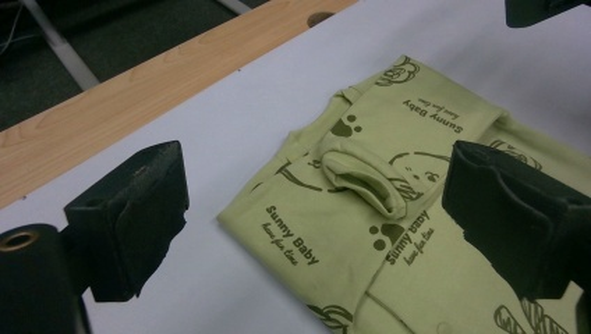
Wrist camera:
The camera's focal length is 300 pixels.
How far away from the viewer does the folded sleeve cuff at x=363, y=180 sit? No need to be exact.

21 centimeters

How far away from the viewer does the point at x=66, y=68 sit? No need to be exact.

125 centimeters

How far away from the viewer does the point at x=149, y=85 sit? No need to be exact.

31 centimeters

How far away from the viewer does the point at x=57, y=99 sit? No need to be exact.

117 centimeters

